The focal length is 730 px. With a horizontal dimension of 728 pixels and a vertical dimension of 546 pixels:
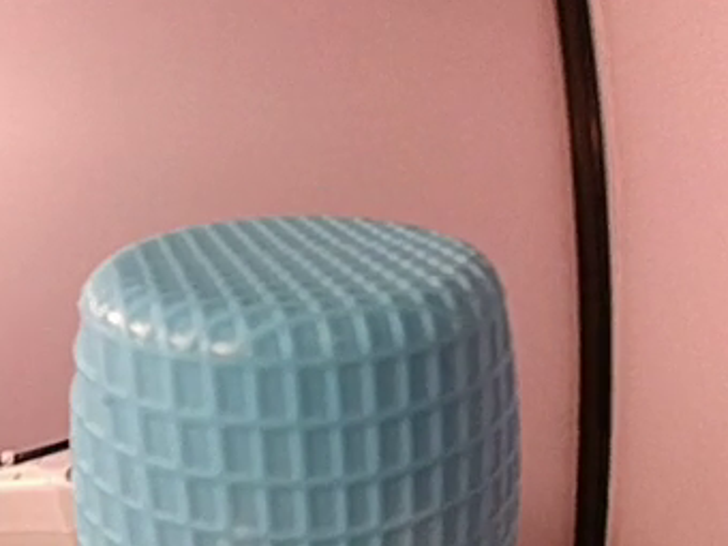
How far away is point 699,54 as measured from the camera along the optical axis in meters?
0.659

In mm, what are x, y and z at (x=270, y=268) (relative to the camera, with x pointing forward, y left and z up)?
(59, 8, 0)

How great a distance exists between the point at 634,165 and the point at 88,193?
1.856ft

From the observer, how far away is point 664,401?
748mm

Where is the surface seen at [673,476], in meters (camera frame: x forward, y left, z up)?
(0.736, -0.343, -0.215)

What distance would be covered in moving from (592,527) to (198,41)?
2.335ft

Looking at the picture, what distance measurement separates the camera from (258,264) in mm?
60

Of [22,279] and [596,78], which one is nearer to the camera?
[22,279]

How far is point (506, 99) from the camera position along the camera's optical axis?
788mm

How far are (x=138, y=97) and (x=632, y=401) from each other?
0.622 metres

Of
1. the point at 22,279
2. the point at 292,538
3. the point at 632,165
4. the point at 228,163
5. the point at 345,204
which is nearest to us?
the point at 292,538

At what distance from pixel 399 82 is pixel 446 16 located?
3.82 inches

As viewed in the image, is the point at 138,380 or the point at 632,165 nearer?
the point at 138,380

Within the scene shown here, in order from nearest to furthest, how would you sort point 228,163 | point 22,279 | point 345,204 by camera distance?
point 22,279
point 228,163
point 345,204

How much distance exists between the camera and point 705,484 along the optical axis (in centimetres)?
69.1

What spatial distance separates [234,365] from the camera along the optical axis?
49mm

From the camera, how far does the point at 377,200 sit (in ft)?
2.413

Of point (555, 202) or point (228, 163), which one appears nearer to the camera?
point (228, 163)

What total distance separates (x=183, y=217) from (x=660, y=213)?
48.8 cm

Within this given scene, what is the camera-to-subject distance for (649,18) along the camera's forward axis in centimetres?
71.5

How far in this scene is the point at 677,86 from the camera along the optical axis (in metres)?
0.695

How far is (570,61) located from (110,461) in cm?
83.3

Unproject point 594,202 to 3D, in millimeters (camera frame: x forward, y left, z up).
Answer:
(810, -263, 82)
